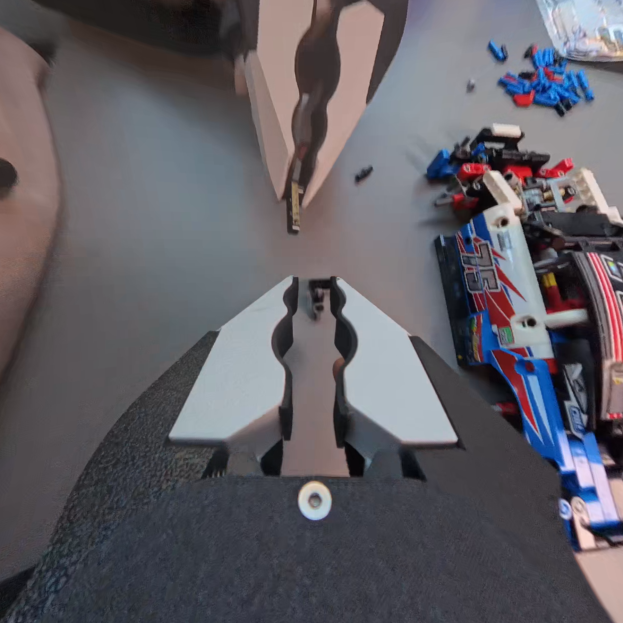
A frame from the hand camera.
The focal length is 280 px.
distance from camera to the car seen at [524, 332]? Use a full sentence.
The car seen at [524, 332] sits 156 millimetres from the camera.

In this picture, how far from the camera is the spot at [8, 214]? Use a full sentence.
In this image, the depth of the spot at [8, 214] is roughly 155 millimetres.

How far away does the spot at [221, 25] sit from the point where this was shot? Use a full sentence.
From the lens, the spot at [221, 25] is about 231 millimetres away.

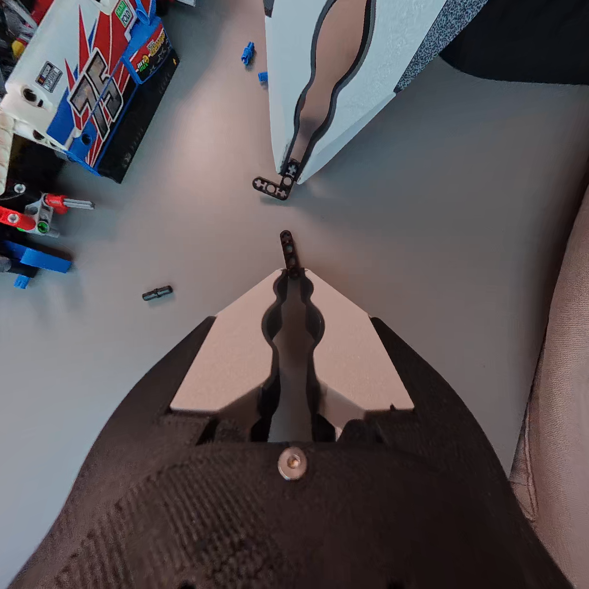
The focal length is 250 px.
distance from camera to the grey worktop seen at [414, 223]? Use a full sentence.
The grey worktop seen at [414, 223] sits 163 millimetres from the camera.

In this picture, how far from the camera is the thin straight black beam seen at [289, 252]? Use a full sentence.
In this image, the depth of the thin straight black beam seen at [289, 252] is roughly 156 millimetres.

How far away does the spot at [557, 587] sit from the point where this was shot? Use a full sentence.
From the lens, the spot at [557, 587] is about 39 millimetres away.

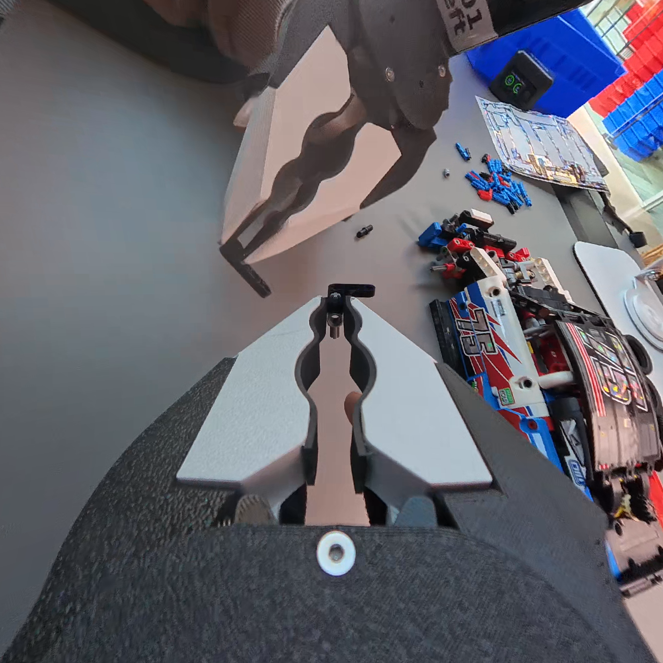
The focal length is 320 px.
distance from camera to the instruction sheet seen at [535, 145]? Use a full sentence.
The instruction sheet seen at [535, 145] sits 457 millimetres from the camera.

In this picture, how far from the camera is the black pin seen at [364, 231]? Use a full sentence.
In this image, the depth of the black pin seen at [364, 231] is roughly 246 millimetres.

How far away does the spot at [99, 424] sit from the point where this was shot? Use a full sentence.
From the lens, the spot at [99, 424] is about 137 millimetres away.

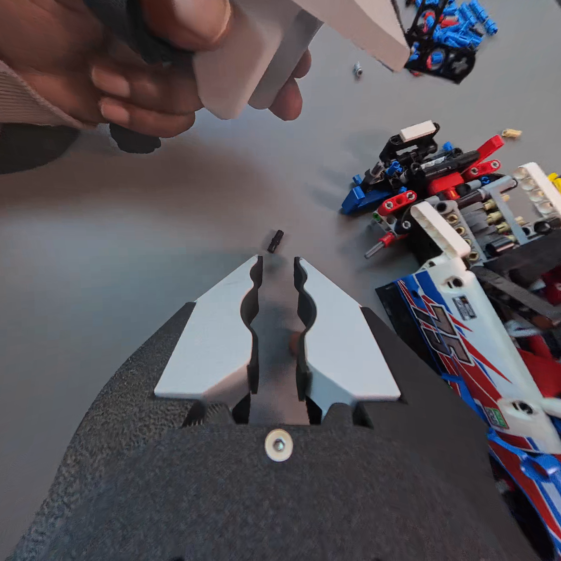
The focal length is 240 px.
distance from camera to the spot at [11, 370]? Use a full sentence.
The spot at [11, 370] sits 139 millimetres from the camera.

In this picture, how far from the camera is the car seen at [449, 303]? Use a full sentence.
In this image, the depth of the car seen at [449, 303] is roughly 123 millimetres.

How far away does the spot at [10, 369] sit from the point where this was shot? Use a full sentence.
From the lens, the spot at [10, 369] is about 139 millimetres away.

